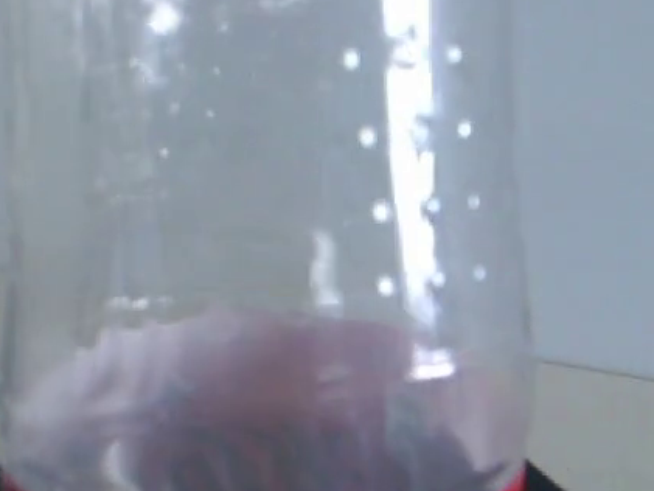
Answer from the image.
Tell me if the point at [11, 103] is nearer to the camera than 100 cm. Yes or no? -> Yes.
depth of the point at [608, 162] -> About 44.2 cm.
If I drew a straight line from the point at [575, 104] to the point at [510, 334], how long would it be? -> About 16.8 cm.
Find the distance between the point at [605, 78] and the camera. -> About 40.9 cm.
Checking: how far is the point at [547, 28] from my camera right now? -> About 39.9 cm.
